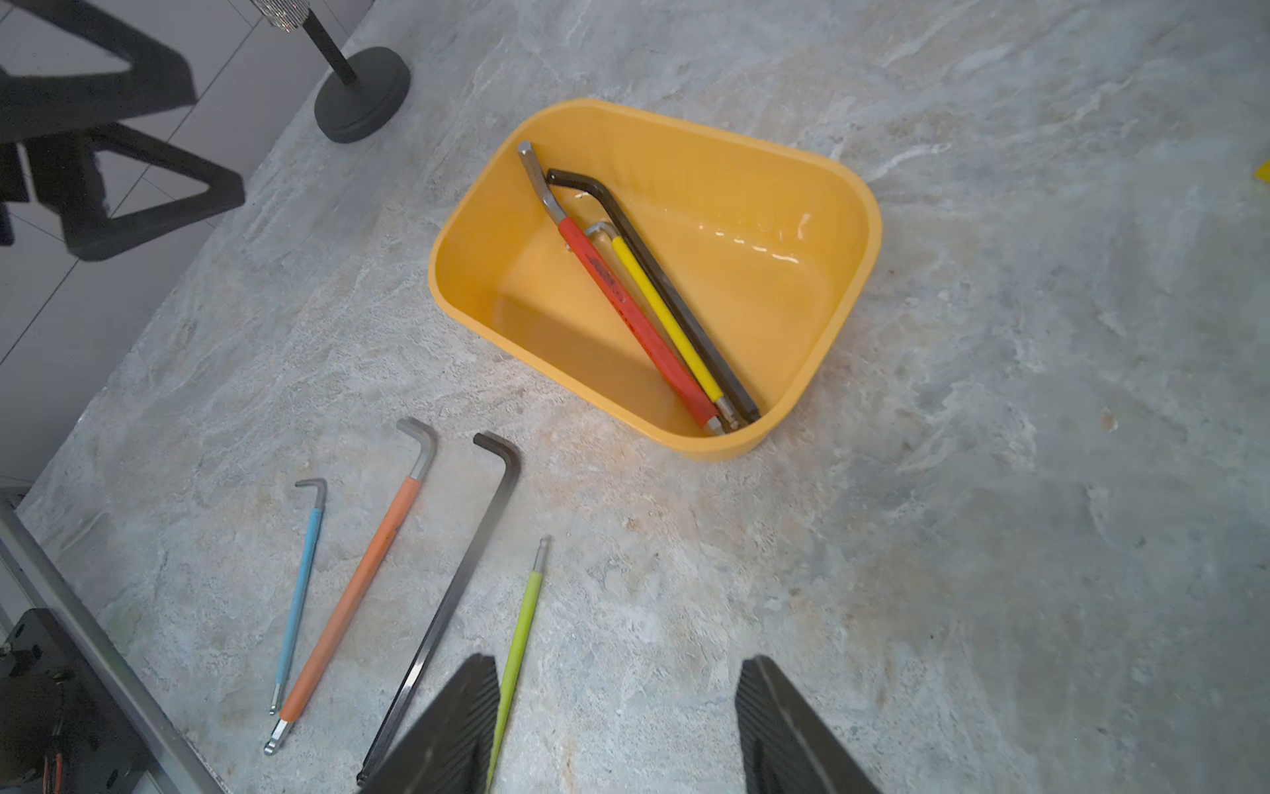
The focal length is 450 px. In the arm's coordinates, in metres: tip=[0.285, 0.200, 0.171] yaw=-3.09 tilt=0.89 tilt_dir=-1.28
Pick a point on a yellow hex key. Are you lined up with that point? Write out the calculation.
Yellow hex key: pixel (606, 227)
Spot straight below the gripper: (707, 638)
Gap right in the image ≈ -0.056 m
Gap up in the image ≈ 0.263 m
Image right, in the arm's axes = (cos(yaw), sin(yaw)) = (cos(-3.09), sin(-3.09)) = (-0.999, -0.052)
Image up, in the arm's axes = (-sin(yaw), cos(yaw)) = (0.052, -0.999)
Move = gap right × image right + gap up × image up = -0.056 × (-0.999, -0.052) + 0.263 × (0.052, -0.999) = (0.070, -0.260) m
Goal = tip + move = (0.285, 0.200) + (0.070, -0.260) = (0.355, -0.060) m
Distance to move = √(0.070² + (-0.260)²) = 0.269 m
Lined up (within 0.02 m)? 0.269 ≥ 0.02, so no
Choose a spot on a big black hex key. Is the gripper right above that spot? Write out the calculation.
Big black hex key: pixel (487, 442)
Spot straight below the gripper: (707, 638)
Gap right in the image ≈ -0.141 m
Gap up in the image ≈ 0.112 m
Image right, in the arm's axes = (cos(yaw), sin(yaw)) = (cos(-3.09), sin(-3.09)) = (-0.999, -0.052)
Image up, in the arm's axes = (-sin(yaw), cos(yaw)) = (0.052, -0.999)
Move = gap right × image right + gap up × image up = -0.141 × (-0.999, -0.052) + 0.112 × (0.052, -0.999) = (0.147, -0.105) m
Goal = tip + move = (0.285, 0.200) + (0.147, -0.105) = (0.432, 0.095) m
Distance to move = √(0.147² + (-0.105)²) = 0.181 m
Lined up (within 0.02 m)? 0.181 ≥ 0.02, so no
